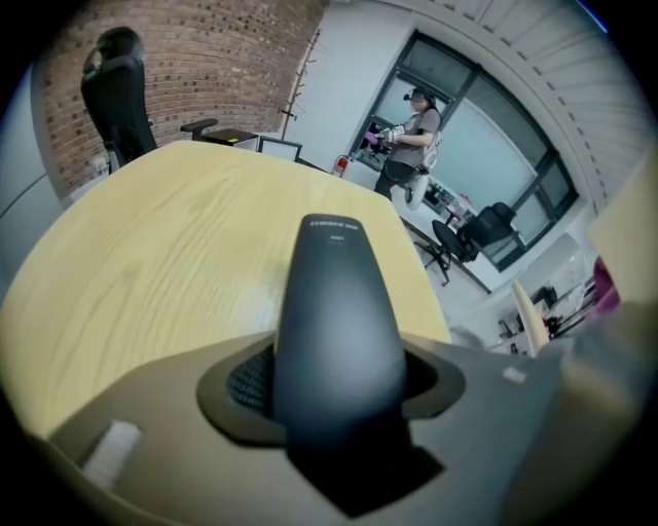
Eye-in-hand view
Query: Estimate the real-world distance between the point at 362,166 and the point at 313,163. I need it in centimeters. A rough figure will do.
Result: about 73 centimeters
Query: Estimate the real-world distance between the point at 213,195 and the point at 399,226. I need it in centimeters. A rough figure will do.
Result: about 33 centimeters
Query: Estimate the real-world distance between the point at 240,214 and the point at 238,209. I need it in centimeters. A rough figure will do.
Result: about 1 centimeter
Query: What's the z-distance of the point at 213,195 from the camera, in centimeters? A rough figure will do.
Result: about 17 centimeters
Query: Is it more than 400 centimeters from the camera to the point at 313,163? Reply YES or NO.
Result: NO
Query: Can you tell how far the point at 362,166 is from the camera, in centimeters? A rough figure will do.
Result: about 204 centimeters
